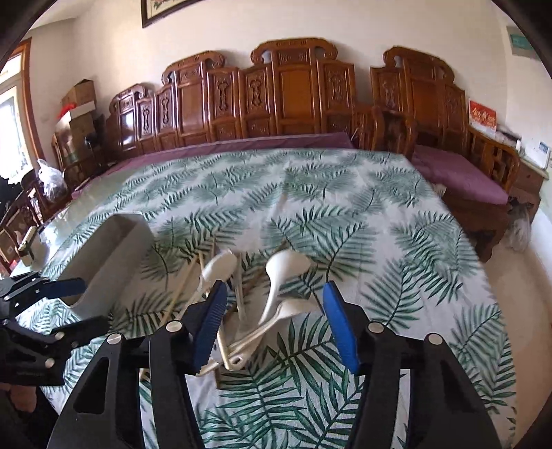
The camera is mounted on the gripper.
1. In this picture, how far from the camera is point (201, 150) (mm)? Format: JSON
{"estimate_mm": 1119}
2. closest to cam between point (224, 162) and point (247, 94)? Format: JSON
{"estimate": "point (224, 162)"}
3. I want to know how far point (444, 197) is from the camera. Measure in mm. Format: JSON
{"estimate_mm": 584}
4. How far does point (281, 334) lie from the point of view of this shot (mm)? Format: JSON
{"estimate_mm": 199}
